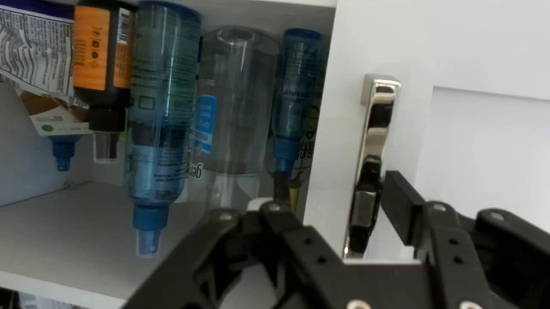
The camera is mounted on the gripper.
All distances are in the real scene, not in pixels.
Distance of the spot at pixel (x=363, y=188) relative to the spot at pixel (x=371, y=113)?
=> 3.6 centimeters
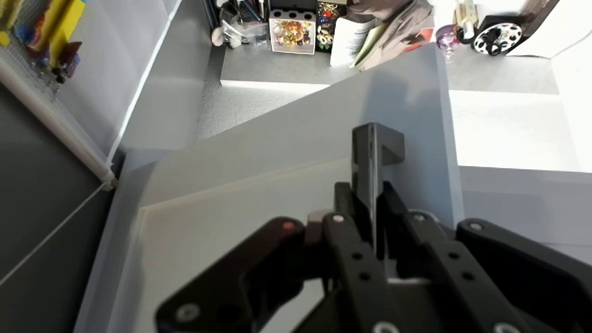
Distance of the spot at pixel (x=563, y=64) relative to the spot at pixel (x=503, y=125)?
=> 20.2 centimeters
